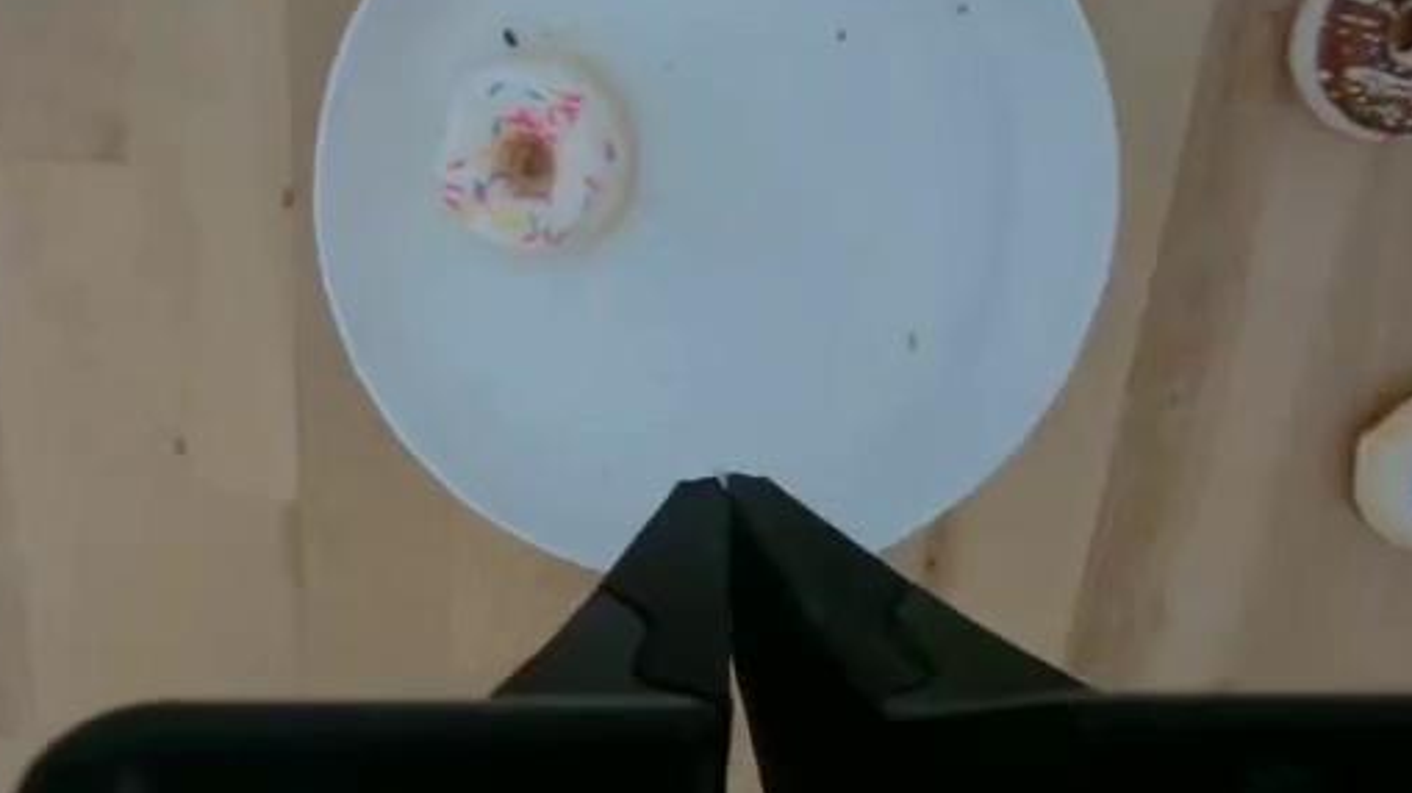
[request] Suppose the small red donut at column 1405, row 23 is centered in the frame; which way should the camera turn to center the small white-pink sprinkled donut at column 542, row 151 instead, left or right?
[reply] left
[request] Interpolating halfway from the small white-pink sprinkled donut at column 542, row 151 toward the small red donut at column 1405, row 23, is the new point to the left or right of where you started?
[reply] right
